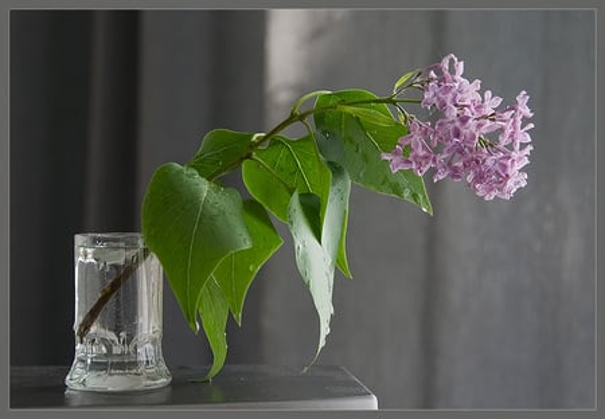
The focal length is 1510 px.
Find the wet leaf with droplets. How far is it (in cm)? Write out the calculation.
Position in the image: (320, 245)
Edges: (313, 361), (331, 163)
Size in the image = √((331 − 313)² + (361 − 163)²) = 199 px
Physical size ≈ 11.3 cm
Distance = focal length × physical size / size in the image = 1510 × 11.3 / 199 = 85.7 cm
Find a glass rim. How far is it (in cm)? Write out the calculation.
Position in the image: (109, 239)
Edges: (74, 239), (143, 239)
Size in the image = 143 − 74 = 69 px
Physical size ≈ 4.1 cm
Distance = focal length × physical size / size in the image = 1510 × 4.1 / 69 = 89.7 cm
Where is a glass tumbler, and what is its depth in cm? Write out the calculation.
Position in the image: (117, 314)
Edges: (113, 233), (120, 390)
Size in the image = √((120 − 113)² + (390 − 233)²) = 157 px
Physical size ≈ 9.4 cm
Distance = focal length × physical size / size in the image = 1510 × 9.4 / 157 = 90.4 cm
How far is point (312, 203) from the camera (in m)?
0.87
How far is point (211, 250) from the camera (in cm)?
82.8
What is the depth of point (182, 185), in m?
0.85
